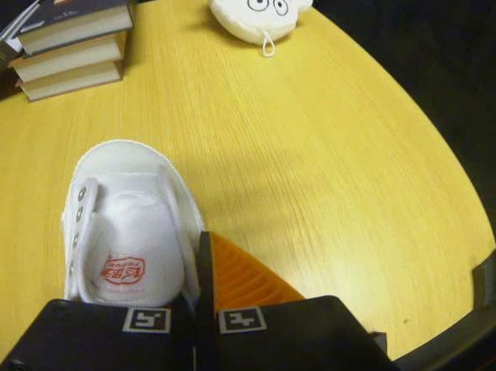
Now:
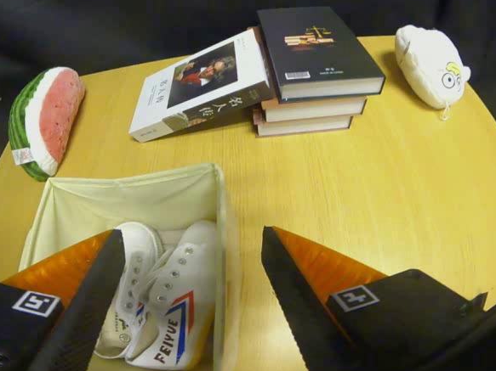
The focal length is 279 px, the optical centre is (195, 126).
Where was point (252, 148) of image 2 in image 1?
[19, 114]
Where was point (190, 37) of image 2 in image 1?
hidden
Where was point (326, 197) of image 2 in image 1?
[66, 157]
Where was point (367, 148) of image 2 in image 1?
[135, 98]
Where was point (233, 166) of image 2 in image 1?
out of view
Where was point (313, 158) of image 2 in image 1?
[68, 116]
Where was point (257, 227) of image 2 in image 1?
out of view
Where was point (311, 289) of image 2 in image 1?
on the gripper
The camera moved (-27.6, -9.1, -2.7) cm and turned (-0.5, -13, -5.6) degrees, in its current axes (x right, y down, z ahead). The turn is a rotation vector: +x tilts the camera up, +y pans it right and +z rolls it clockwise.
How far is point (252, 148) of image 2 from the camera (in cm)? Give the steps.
In image 1: (19, 114)
Lens distortion: too large to triangulate
Depth ≈ 45.7 cm
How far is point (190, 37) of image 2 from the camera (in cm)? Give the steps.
In image 1: hidden, so can't triangulate
Depth ≈ 74.7 cm
